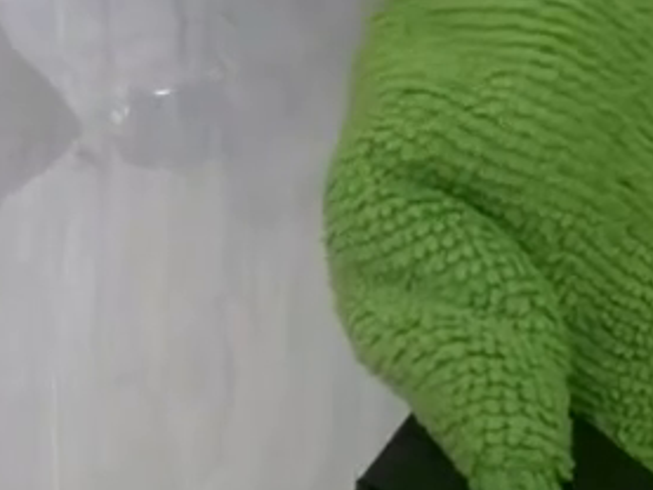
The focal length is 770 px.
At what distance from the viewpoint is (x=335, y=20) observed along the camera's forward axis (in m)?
0.165

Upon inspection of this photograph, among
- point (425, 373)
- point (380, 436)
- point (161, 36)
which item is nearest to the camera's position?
point (425, 373)

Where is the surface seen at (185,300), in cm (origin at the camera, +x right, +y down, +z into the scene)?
(-2.9, 1.2, 16.3)

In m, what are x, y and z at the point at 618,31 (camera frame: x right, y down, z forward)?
(0.039, -0.028, 0.099)

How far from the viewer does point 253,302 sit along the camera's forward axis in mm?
153

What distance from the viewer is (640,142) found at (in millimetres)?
98

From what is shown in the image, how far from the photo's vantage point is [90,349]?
0.566ft

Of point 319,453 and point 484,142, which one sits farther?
point 319,453

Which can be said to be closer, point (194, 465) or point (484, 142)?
point (484, 142)

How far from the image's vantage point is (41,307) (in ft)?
0.606

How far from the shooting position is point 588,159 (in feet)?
0.313

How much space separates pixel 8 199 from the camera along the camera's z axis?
0.204 m

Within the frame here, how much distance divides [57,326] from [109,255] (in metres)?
0.020

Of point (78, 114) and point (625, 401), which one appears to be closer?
point (625, 401)

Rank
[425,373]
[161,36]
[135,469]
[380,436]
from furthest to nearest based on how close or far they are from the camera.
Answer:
1. [161,36]
2. [135,469]
3. [380,436]
4. [425,373]

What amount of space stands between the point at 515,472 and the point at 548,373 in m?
0.014

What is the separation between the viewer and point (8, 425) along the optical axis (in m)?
0.179

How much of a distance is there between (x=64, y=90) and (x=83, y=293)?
0.191 ft

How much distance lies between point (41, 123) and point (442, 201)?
0.474ft

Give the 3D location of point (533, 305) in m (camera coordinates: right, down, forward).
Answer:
(0.025, 0.007, 0.089)

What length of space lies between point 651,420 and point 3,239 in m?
0.162

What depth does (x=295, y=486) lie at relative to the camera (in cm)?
13.5

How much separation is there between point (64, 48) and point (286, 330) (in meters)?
0.111
